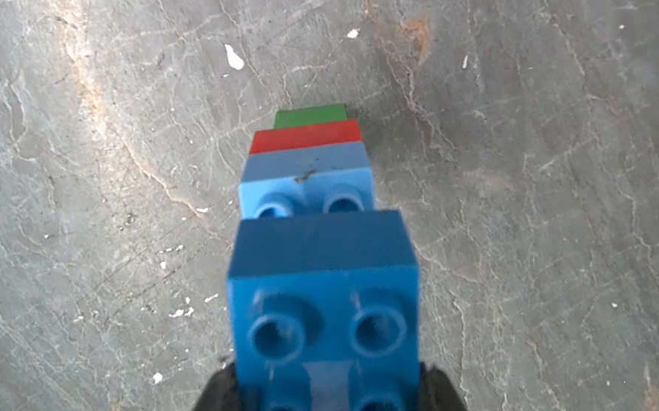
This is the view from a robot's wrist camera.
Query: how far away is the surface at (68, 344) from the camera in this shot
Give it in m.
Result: 0.273 m.
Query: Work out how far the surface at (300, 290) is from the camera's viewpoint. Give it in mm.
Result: 86 mm.
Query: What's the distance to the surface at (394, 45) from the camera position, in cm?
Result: 21.7 cm.
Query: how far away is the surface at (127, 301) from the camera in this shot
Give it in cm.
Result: 26.4 cm.
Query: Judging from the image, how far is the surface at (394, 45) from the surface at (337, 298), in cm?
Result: 15.6 cm.
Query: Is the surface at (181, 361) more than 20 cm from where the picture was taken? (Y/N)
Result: Y.
